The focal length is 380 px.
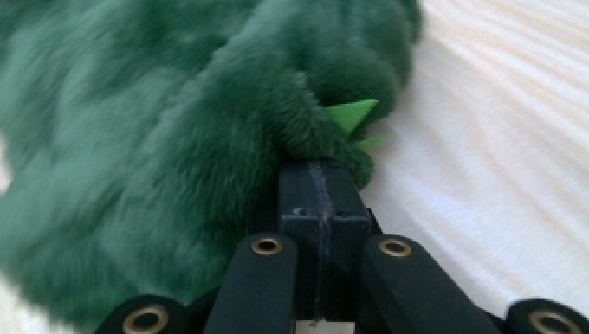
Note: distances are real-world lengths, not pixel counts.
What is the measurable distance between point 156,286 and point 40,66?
0.217 ft

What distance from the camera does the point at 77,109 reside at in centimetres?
9.9

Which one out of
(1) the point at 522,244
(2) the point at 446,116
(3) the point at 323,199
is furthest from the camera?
(2) the point at 446,116

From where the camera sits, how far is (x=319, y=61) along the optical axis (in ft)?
0.308

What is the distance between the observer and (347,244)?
7.6 centimetres

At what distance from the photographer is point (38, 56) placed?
95 millimetres

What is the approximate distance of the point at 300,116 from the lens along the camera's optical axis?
90 mm

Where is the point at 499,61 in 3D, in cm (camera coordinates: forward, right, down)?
(15.4, 8.2, -4.2)

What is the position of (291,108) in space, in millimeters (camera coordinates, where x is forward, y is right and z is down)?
(88, -1, -14)

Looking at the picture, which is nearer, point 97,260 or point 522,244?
point 97,260

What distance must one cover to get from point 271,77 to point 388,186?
70mm

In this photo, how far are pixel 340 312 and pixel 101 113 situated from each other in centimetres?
7.6

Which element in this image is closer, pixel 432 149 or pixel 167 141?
pixel 167 141

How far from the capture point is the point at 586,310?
0.115 metres

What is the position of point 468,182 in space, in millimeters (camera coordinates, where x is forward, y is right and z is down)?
(135, 60, 5)

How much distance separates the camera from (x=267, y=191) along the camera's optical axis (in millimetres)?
93

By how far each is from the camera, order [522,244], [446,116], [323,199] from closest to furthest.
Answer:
[323,199] < [522,244] < [446,116]

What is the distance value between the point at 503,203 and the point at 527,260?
19 mm

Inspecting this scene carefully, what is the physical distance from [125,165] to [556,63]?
0.526 ft

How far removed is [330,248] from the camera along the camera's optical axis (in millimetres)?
76

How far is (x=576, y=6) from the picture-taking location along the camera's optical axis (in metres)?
0.161

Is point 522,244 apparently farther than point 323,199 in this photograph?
Yes

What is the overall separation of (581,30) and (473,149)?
71mm
